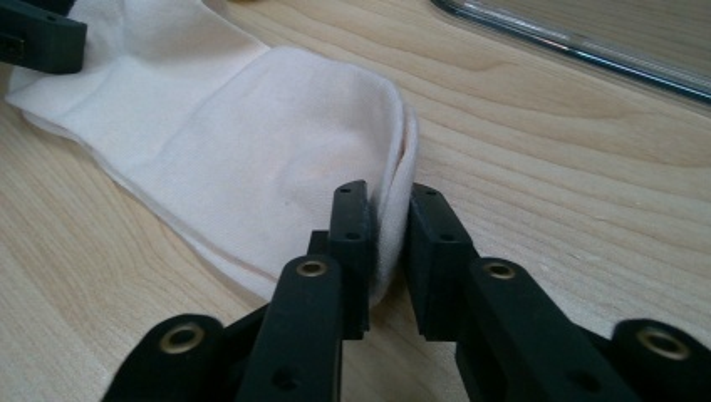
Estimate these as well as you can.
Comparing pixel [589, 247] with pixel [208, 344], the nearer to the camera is pixel [208, 344].
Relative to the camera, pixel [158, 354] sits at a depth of 5.3 cm.
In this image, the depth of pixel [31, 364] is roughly 10.4 cm.
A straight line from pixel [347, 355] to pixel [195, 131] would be 9.1 cm long.
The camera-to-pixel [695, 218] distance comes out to 11.1 cm.
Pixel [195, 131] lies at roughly 12.8 cm from the camera.
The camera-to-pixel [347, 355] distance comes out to 9.8 cm.
